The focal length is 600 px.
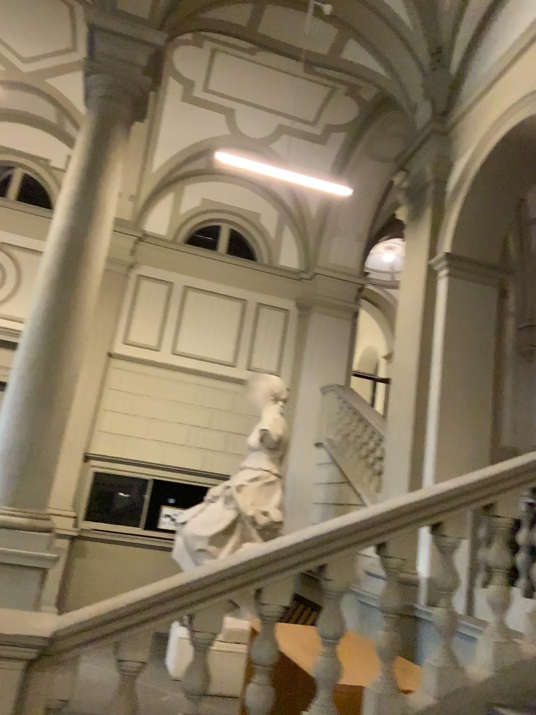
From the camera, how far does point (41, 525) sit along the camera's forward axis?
14.7 ft

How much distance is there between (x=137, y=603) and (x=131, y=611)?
0.12 feet

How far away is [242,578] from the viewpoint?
2.45 metres

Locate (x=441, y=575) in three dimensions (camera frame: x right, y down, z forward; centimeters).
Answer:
(79, 102, 276)

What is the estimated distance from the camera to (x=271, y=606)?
8.24 ft

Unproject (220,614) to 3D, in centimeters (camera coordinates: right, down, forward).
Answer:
(-20, 106, 244)

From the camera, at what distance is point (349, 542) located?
2.68 m

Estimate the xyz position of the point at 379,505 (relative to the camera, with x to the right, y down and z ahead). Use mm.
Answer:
(497, 675, 2686)

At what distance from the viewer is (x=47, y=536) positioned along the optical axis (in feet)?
14.7

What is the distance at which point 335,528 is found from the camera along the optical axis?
8.51 ft

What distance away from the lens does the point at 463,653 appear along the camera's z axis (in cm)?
268

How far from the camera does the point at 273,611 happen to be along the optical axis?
8.30 feet

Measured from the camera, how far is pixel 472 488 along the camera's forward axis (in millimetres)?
2797

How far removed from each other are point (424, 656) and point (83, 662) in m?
1.48
